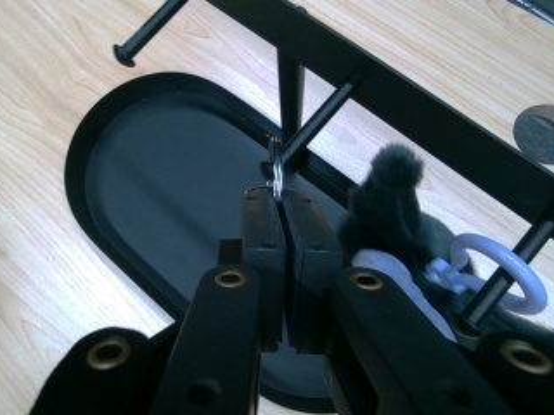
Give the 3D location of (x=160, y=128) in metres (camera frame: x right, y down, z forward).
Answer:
(-0.098, -0.066, 0.309)

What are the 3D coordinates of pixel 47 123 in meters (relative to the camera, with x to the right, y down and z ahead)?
(-0.202, -0.074, 0.314)

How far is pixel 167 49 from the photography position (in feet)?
1.07

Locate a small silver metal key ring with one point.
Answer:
(276, 172)

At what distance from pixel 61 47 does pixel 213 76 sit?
5.86 inches

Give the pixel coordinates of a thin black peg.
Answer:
(319,127)

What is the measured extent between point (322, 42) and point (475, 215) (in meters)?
0.23

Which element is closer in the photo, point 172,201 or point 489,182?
point 489,182

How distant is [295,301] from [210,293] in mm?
21

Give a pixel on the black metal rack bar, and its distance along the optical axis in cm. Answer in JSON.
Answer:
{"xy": [431, 111], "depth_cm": 10.9}

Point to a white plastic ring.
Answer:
(496, 268)

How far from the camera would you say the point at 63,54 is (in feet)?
1.08

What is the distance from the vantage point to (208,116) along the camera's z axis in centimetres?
30.9

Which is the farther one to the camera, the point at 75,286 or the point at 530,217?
the point at 75,286

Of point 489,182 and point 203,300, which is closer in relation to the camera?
point 203,300

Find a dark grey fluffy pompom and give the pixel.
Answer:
[392, 196]

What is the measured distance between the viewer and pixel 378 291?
7.1 centimetres

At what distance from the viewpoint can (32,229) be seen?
0.30 m

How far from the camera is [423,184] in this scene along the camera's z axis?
0.988 feet

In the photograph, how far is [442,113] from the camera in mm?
108

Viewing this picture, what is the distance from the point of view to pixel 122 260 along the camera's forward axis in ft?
0.94

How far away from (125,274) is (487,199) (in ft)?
0.93
